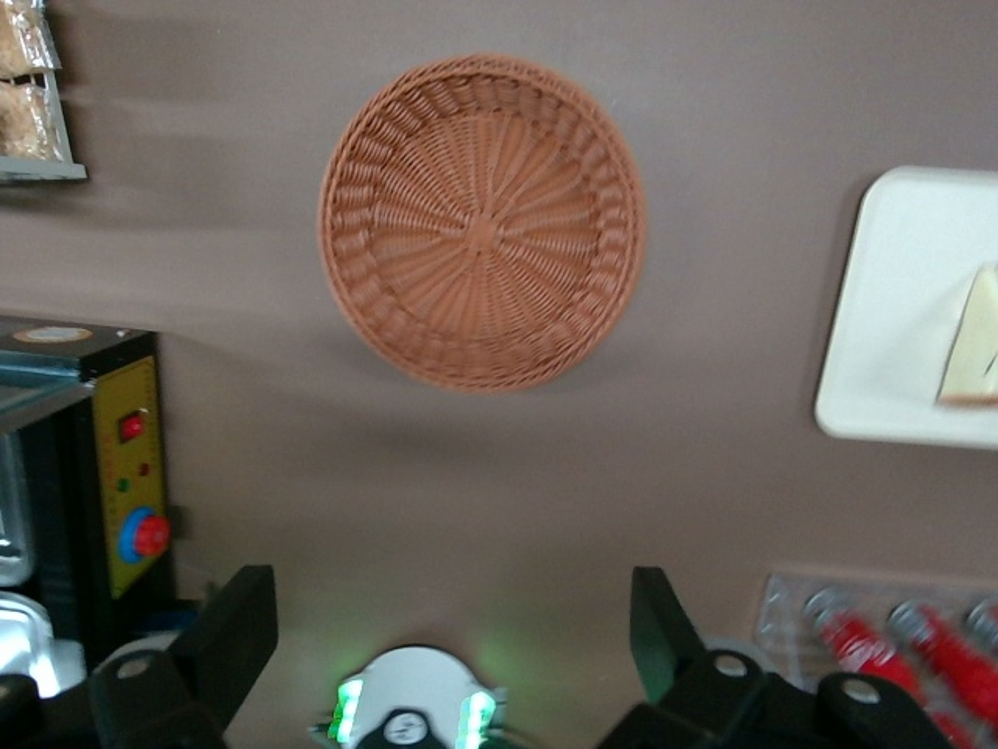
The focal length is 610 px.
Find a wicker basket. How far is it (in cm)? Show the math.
Pixel: (484, 203)
Edges: (482, 55), (482, 390)
Span in the image = 390 - 55 = 335 px
Physical span ~ 29.4 cm
Depth = focal length * physical span / span in the image = 610 * 29.4 / 335 = 53.5 cm
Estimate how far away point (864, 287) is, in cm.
59.9
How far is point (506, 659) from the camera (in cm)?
74.3
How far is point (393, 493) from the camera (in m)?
0.683
